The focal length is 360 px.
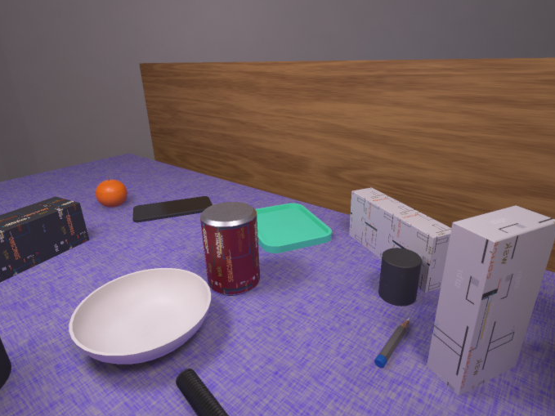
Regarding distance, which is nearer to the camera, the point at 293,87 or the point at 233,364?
the point at 233,364

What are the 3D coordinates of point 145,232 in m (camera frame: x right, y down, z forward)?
(-0.245, 0.045, 0.664)

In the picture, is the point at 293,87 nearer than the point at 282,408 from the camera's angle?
No

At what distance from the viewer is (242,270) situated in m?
0.467

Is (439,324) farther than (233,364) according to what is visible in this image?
No

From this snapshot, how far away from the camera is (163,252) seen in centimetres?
59.6

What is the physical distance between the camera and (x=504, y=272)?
11.47 inches

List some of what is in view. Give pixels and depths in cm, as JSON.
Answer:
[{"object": "tray", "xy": [289, 228], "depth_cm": 65.8}, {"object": "bolt", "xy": [213, 414], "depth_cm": 29.8}, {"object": "box", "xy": [400, 229], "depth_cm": 50.1}, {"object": "bowl", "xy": [140, 315], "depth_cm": 44.4}]

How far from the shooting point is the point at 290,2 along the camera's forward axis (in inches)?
92.00

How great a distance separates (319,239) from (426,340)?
0.799ft

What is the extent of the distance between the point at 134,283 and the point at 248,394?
217 millimetres

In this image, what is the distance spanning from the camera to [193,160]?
116.8cm

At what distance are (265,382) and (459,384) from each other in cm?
18.2

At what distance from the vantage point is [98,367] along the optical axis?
1.238 ft

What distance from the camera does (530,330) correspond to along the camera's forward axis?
16.11 inches

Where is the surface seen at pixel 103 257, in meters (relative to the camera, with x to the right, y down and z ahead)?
(-0.284, 0.081, 0.584)

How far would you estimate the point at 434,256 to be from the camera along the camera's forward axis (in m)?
0.457

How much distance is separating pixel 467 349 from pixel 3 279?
60.9cm
